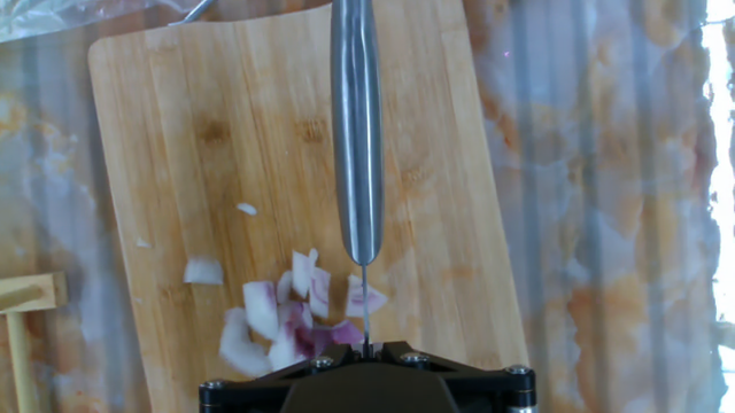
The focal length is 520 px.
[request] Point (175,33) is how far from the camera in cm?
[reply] 32.3
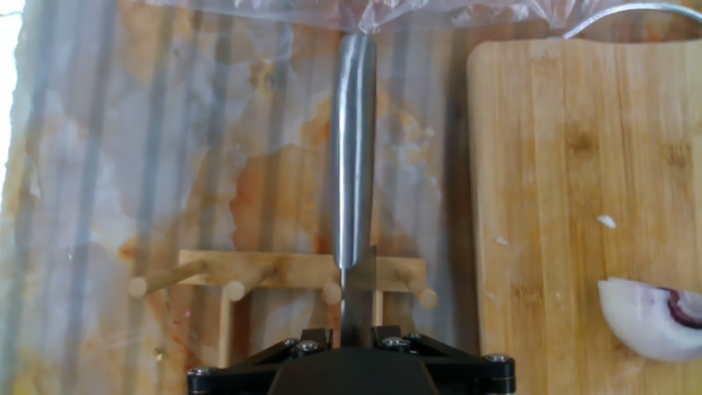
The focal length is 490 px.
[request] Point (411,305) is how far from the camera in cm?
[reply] 33.2
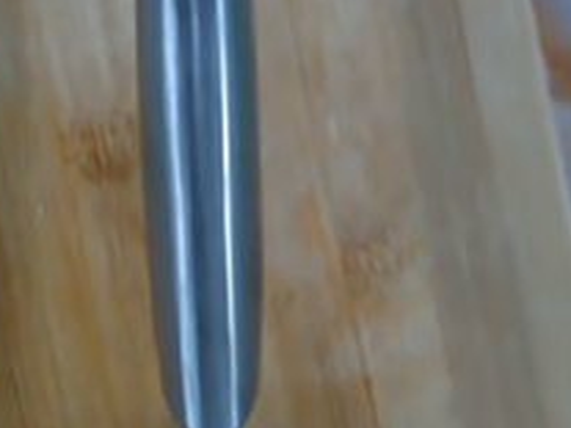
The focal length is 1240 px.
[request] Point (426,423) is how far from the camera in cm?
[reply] 29.8
